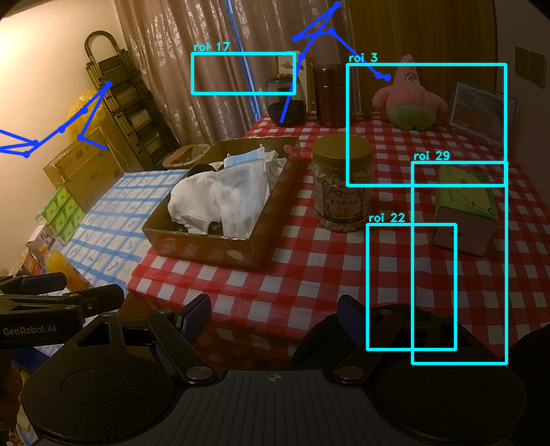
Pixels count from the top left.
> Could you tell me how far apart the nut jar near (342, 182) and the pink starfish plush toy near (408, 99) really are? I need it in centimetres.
46.3 cm
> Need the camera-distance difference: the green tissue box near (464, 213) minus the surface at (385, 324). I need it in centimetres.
19.8 cm
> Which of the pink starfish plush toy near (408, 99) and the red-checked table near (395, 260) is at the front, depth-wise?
the red-checked table
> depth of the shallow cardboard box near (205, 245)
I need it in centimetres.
37.4 cm
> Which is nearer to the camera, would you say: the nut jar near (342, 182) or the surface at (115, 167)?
the nut jar near (342, 182)
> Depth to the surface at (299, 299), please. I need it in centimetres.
33.4 cm
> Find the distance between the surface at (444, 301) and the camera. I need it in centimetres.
27.7 cm
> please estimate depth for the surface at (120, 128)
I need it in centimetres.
169.2 cm
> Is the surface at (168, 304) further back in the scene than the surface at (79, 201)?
nope
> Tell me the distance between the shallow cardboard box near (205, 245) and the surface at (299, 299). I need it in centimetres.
15.8 cm
